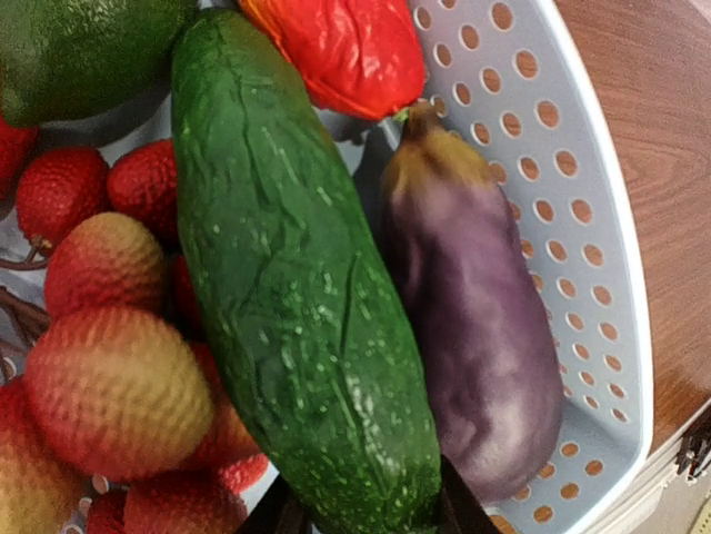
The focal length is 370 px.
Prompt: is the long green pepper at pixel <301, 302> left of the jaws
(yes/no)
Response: Yes

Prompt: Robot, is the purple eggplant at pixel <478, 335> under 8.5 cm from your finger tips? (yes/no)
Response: Yes

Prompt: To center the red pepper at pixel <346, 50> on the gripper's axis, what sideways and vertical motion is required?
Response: Left: 0.7 cm and up: 10.7 cm

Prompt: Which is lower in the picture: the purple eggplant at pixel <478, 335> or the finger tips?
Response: The finger tips

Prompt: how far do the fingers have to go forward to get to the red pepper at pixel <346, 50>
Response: 4.7 cm

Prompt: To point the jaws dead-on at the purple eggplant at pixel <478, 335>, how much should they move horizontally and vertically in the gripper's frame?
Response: Right: 3.1 cm and up: 3.0 cm

